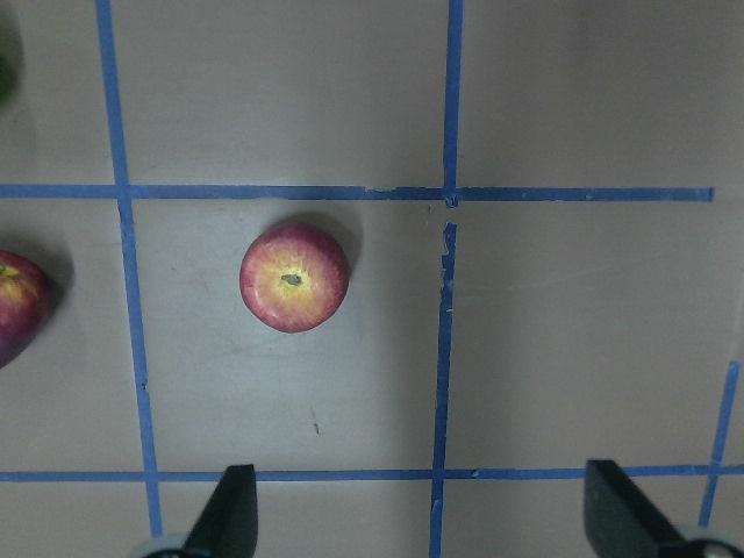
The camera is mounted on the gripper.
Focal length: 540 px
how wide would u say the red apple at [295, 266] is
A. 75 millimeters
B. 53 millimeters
A. 75 millimeters
